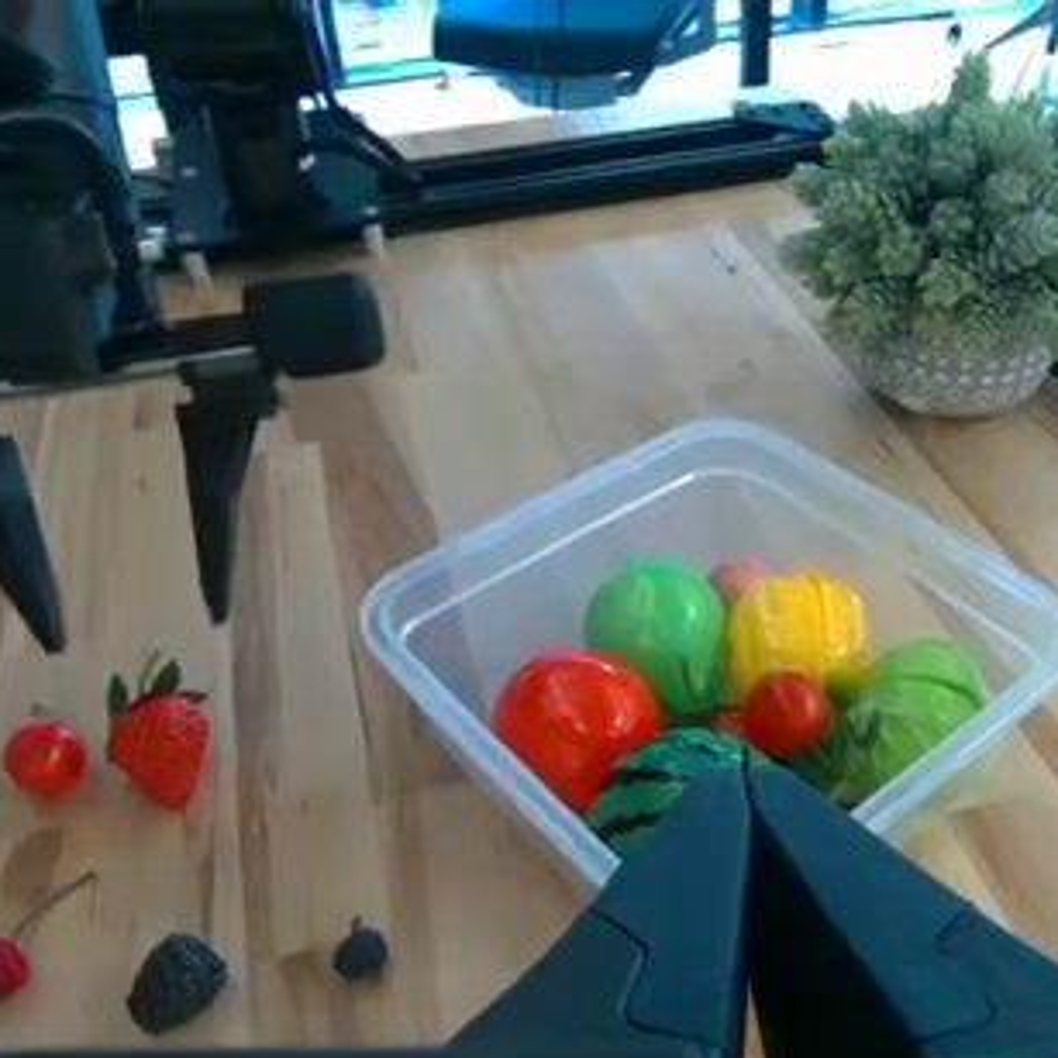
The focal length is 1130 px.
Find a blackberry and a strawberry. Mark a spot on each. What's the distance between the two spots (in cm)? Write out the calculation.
Blackberry: pixel (180, 983), depth ≈ 31.7 cm
Strawberry: pixel (156, 735), depth ≈ 37.0 cm
Gap in the image plane ≈ 7.2 cm
Depth gap = 37.0 − 31.7 = 5.3 cm
Distance = √(gap in the image plane² + depth gap²) = √(7.2² + 5.3²) = 8.9 cm
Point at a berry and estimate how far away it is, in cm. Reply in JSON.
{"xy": [43, 759], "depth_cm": 37.1}
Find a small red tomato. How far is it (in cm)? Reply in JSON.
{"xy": [784, 708], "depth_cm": 34.4}
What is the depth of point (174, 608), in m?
0.453
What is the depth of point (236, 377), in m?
0.347
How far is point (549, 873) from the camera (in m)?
0.356
